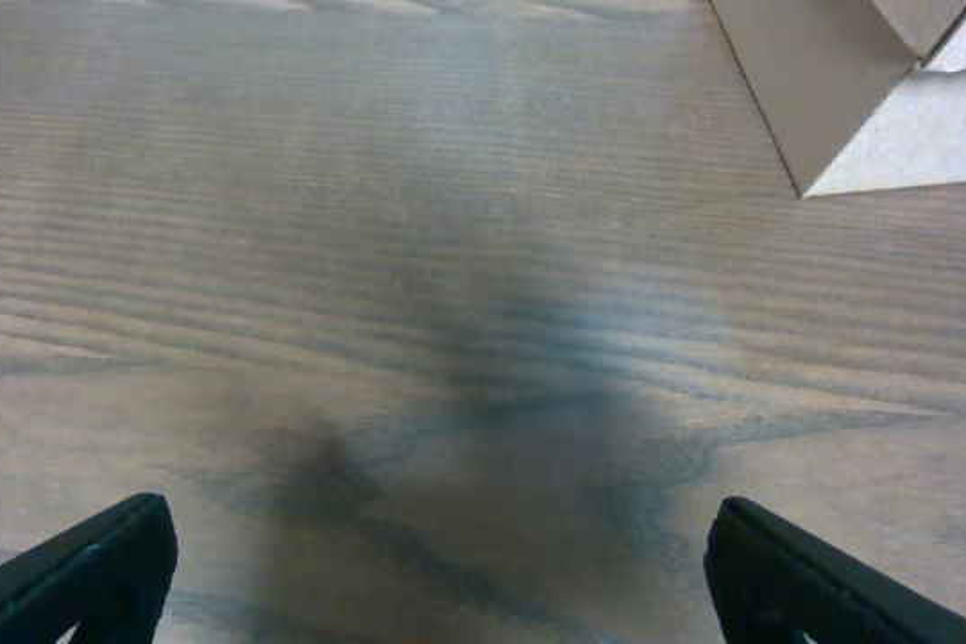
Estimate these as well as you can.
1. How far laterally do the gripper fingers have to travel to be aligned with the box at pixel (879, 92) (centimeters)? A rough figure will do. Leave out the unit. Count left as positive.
-14
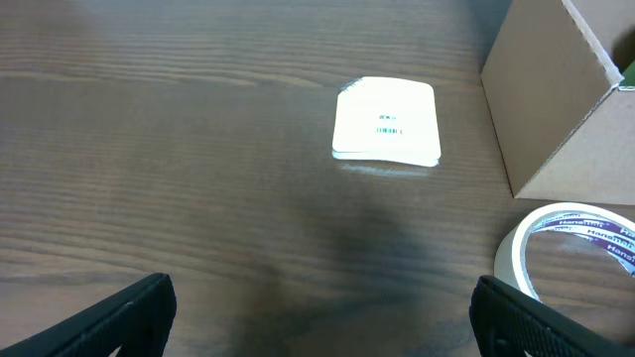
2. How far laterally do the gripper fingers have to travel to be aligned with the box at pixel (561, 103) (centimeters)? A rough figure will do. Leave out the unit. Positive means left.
-13
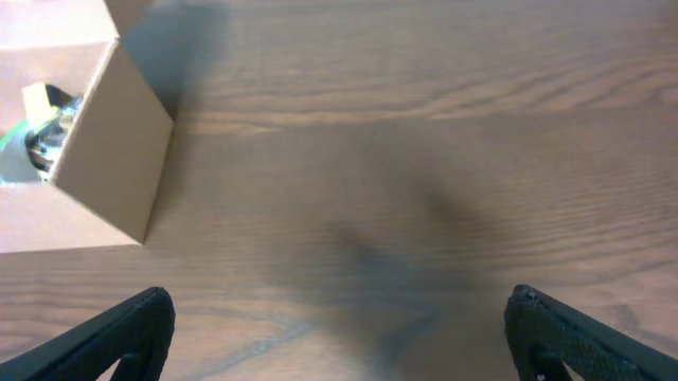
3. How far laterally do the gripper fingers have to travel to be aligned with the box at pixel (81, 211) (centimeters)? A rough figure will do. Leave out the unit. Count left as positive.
17
